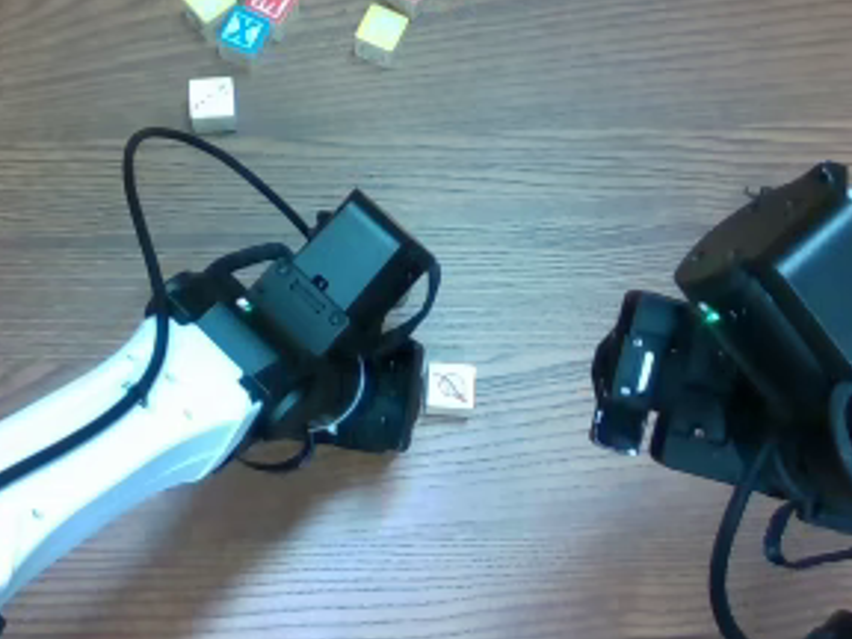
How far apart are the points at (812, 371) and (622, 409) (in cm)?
13.2
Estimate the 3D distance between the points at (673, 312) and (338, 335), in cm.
16.9
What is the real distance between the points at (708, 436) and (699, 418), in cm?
0.8
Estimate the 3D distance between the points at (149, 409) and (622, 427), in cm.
19.5
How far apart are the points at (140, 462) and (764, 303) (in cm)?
24.0
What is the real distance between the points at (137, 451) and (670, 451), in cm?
20.9
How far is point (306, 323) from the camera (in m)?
0.662
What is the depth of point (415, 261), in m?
0.681
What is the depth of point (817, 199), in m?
0.431
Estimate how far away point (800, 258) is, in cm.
41.1
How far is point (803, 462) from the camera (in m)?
0.491
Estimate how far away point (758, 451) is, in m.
0.515
